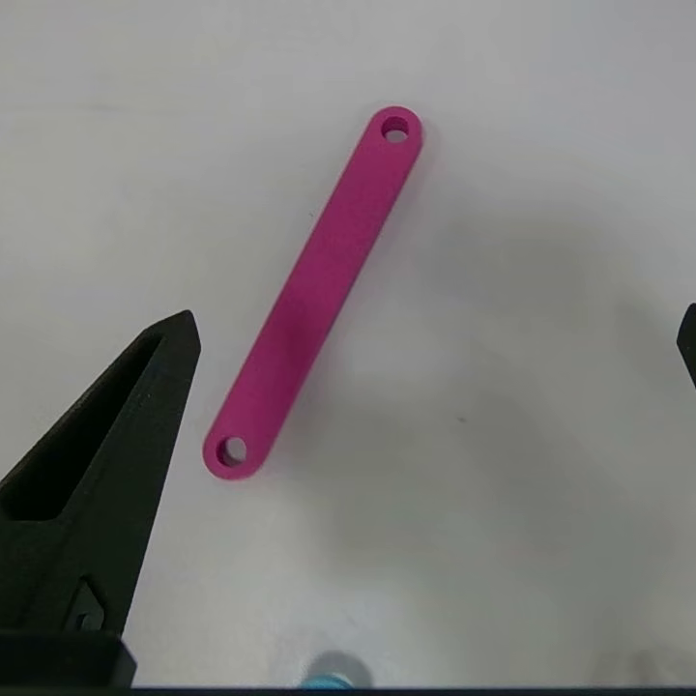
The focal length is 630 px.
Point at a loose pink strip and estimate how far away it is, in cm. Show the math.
Position in the image: (313, 294)
Endpoints: (221, 477), (407, 109)
Size in pixels = sqrt((407 - 221)^2 + (477 - 109)^2) = 412 px
Physical size: about 12.8 cm
Distance from the camera = focal length * physical size / size in pixels = 630 * 12.8 / 412 = 19.6 cm
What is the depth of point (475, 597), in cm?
17.9
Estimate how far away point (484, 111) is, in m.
0.210
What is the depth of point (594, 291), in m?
0.196
